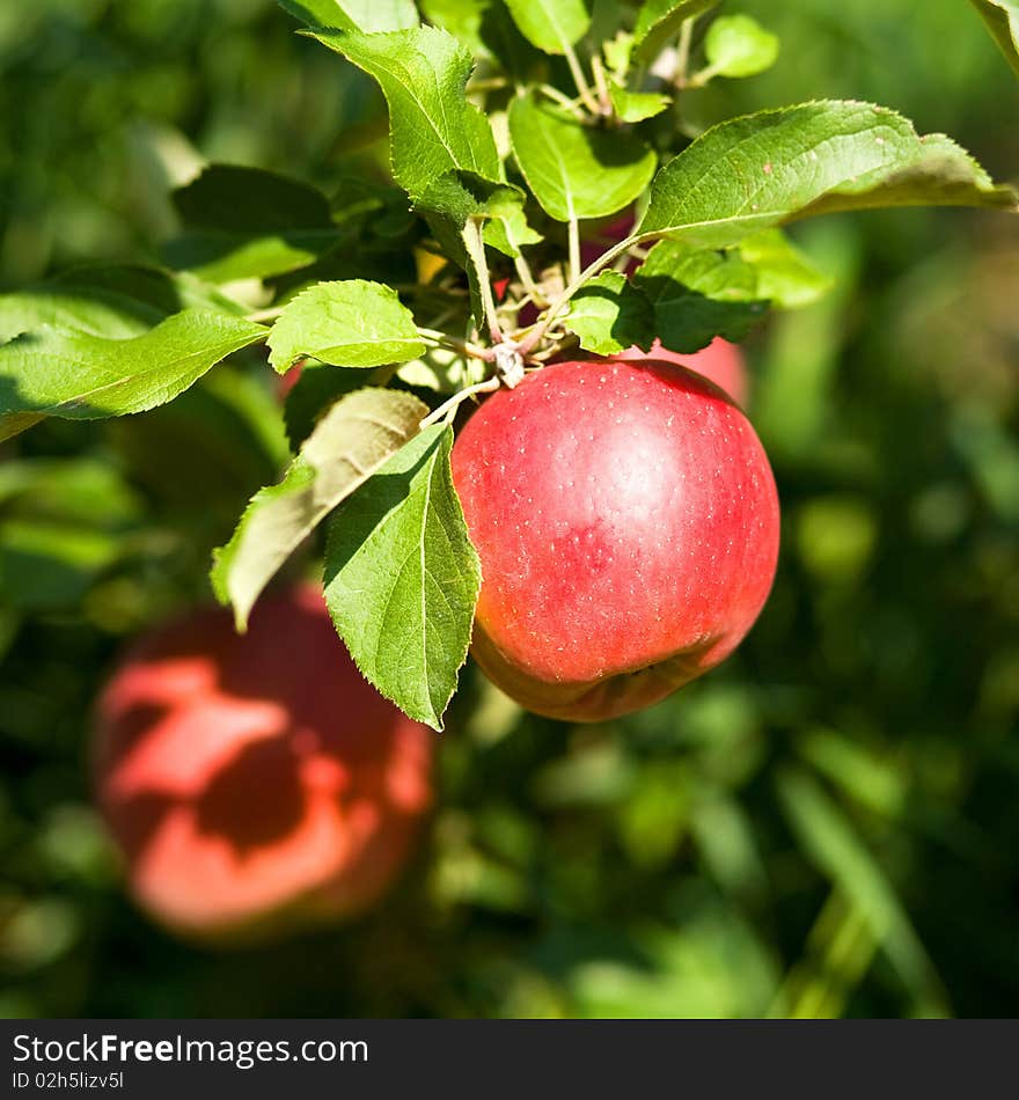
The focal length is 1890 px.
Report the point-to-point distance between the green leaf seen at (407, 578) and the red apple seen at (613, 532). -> 45 mm
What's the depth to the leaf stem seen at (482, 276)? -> 396 mm
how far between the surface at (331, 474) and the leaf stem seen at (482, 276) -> 53 mm
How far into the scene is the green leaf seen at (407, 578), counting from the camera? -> 397 mm
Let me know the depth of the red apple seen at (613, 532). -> 404 mm
